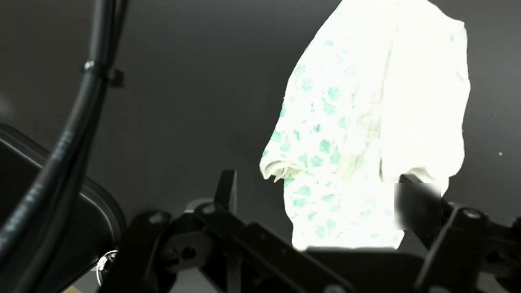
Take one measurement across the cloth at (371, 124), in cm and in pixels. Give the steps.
Actual span ≈ 16.7 cm
Edges: (276, 124), (461, 124)
Apparent span = 461 - 276 = 185 px
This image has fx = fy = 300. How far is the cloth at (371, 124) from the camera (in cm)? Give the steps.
Distance = focal length · actual span / apparent span = 300 · 16.7 / 185 = 27.1 cm
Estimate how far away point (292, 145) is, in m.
0.30
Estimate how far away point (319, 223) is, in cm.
30.5
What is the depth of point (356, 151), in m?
0.29
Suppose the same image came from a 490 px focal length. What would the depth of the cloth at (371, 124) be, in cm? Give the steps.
Distance = focal length · actual span / apparent span = 490 · 16.7 / 185 = 44.2 cm
